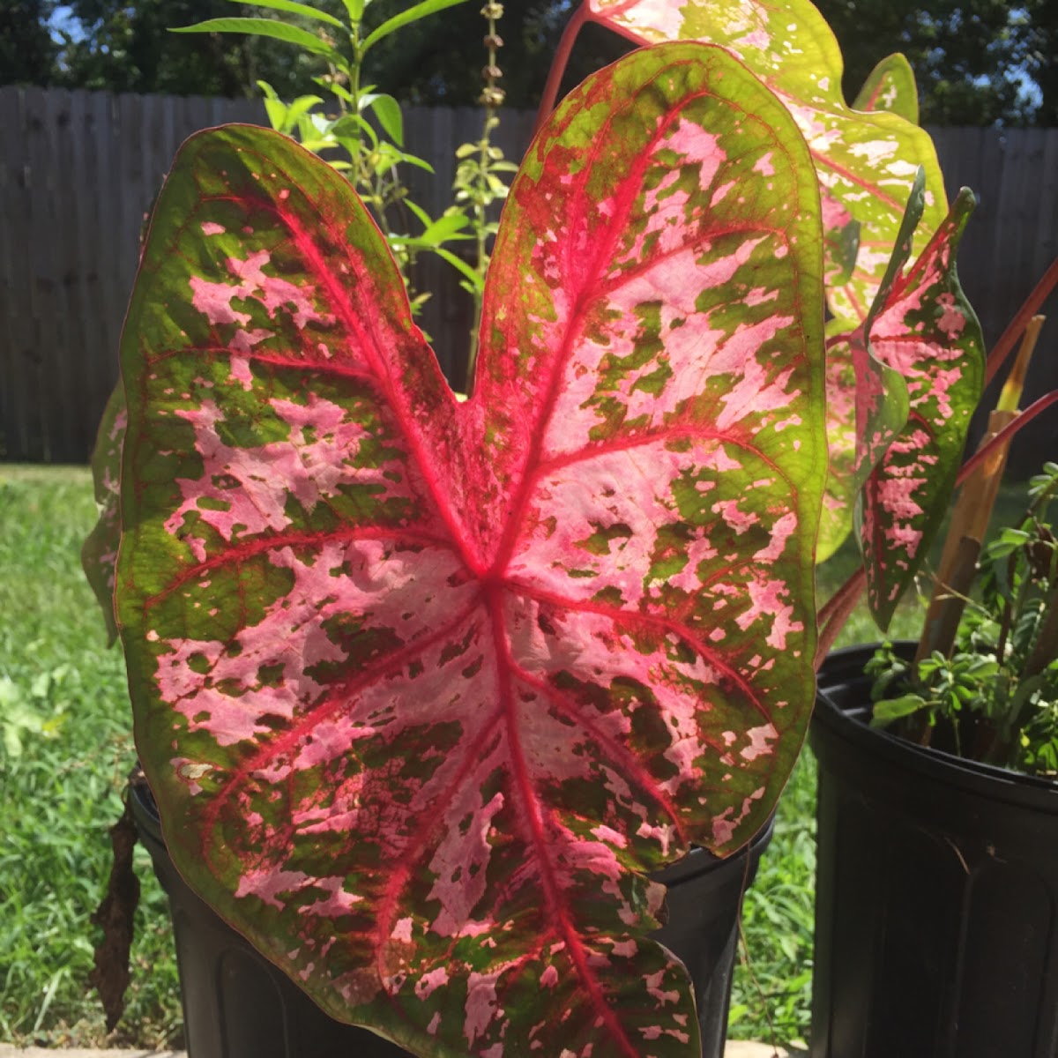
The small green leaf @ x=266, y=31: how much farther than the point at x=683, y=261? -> around 164 millimetres
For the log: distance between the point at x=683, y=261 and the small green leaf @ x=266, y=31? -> around 278 millimetres
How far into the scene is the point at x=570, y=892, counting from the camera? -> around 624 millimetres
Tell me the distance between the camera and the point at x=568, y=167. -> around 569 millimetres
